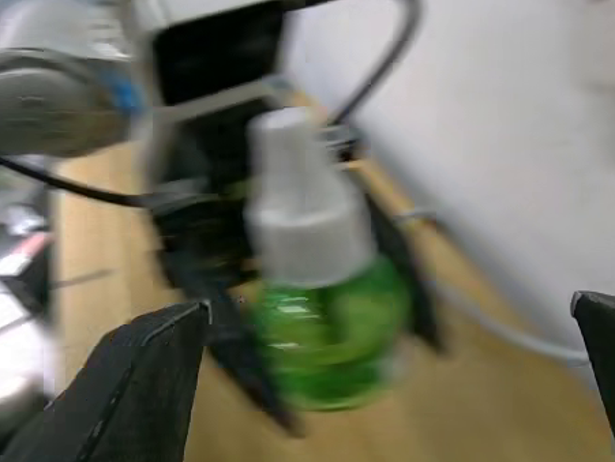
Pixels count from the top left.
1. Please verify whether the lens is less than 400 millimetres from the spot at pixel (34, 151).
Yes.
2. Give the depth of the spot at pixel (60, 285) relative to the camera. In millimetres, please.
About 473 millimetres.
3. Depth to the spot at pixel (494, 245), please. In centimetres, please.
About 38 centimetres.
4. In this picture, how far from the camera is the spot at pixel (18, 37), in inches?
About 9 inches.
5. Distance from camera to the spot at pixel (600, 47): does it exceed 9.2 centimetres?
Yes.
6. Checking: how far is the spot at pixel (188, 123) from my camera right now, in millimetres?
About 180 millimetres.
